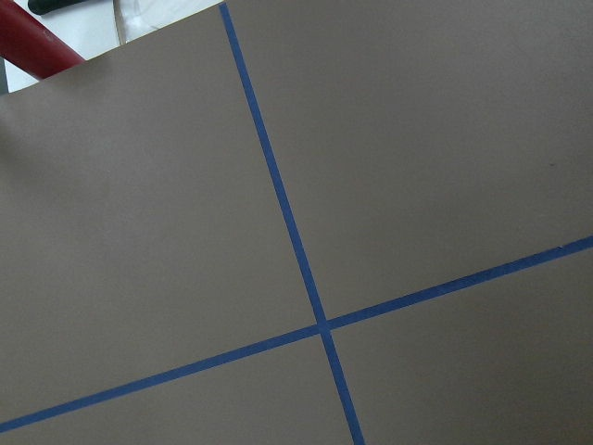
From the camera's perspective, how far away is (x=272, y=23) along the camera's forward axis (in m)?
0.500

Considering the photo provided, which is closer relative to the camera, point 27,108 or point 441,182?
point 441,182

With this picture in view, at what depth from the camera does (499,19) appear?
44.9 centimetres

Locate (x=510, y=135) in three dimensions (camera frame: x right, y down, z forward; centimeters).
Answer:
(21.2, -8.8, 42.6)

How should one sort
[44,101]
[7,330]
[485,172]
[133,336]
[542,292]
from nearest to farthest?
1. [542,292]
2. [485,172]
3. [133,336]
4. [7,330]
5. [44,101]

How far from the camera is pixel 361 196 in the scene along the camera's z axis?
44.3 centimetres

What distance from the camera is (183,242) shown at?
1.542 feet

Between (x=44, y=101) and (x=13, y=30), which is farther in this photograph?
(x=44, y=101)

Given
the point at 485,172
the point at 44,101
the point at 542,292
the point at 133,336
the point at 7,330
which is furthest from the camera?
the point at 44,101

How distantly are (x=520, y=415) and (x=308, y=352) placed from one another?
0.646 ft

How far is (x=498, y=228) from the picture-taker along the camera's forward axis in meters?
0.412

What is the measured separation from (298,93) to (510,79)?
218 millimetres

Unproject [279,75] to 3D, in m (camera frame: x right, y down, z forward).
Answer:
(-0.020, -0.168, 0.486)

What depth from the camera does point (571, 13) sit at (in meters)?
0.436

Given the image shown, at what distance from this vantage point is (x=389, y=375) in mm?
407

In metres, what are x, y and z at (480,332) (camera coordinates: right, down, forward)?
(0.170, 0.099, 0.399)

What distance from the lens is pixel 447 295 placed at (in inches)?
16.13

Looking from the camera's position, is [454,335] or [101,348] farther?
[101,348]

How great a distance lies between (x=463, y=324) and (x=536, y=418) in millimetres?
99

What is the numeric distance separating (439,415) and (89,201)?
1.433 ft

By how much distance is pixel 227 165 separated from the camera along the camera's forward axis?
47.8cm

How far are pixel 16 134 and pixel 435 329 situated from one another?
21.45 inches

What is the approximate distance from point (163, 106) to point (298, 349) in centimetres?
31.8
